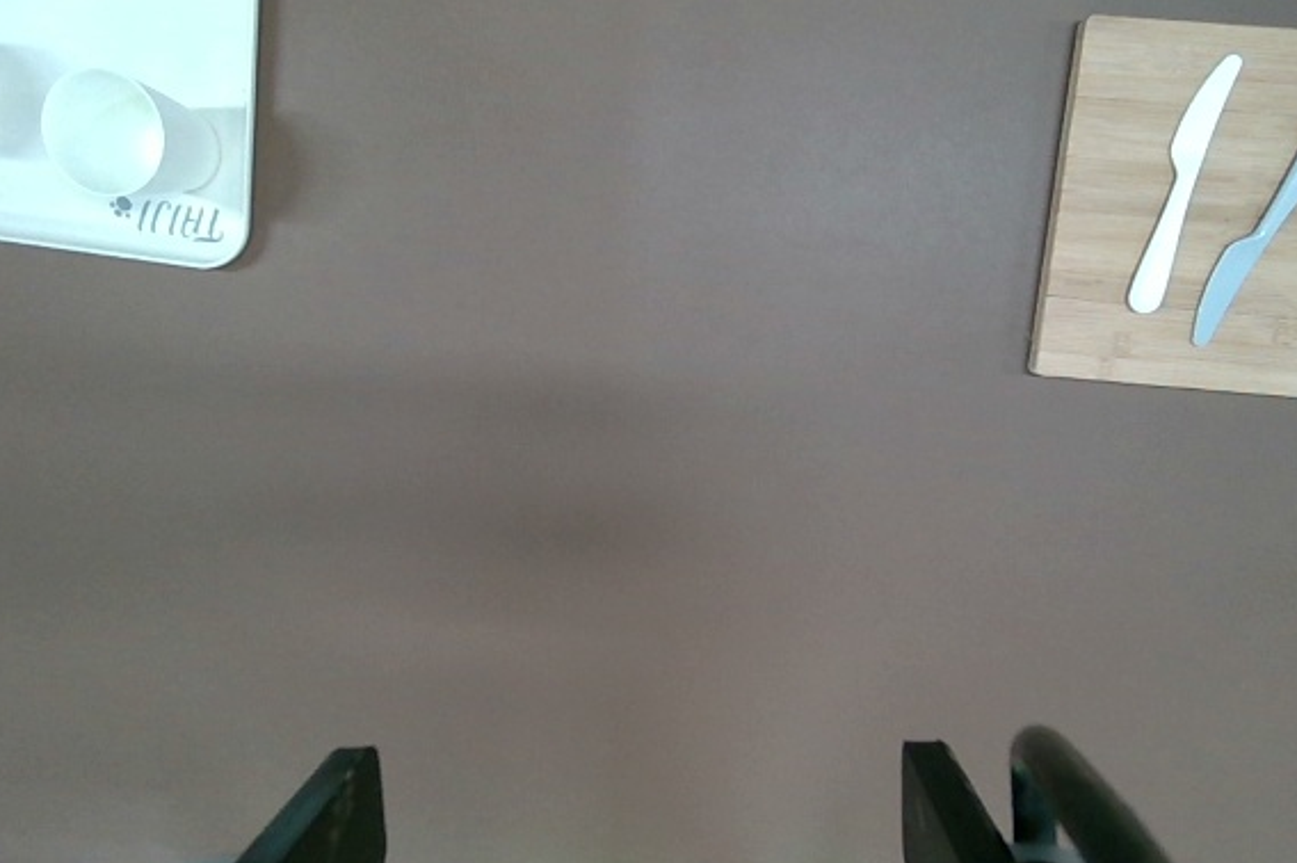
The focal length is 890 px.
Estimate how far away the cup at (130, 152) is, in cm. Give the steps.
Actual size ≈ 7.1 cm
Edges: (130, 78), (130, 195)
Apparent size = 195 − 78 = 117 px
Depth = focal length × actual size ÷ apparent size = 890 × 7.1 ÷ 117 = 54.0 cm
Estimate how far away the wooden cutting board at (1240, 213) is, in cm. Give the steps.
Actual size ≈ 23.7 cm
Edges: (1226, 388), (1255, 29)
Apparent size = √((1255 − 1226)² + (388 − 29)²) = 360 px
Depth = focal length × actual size ÷ apparent size = 890 × 23.7 ÷ 360 = 58.6 cm
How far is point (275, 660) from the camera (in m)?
0.69
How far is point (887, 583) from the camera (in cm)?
66.4
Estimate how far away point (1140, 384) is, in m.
0.62
